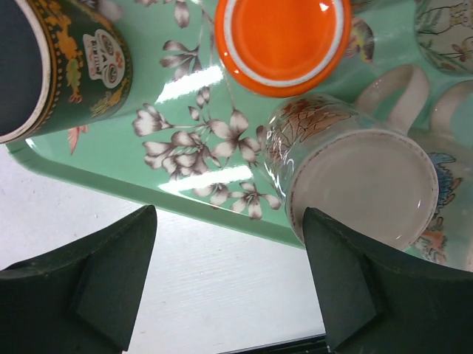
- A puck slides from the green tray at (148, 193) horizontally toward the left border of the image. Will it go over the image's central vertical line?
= no
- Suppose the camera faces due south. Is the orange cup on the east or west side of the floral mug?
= east
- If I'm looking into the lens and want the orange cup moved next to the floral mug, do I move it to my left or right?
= left
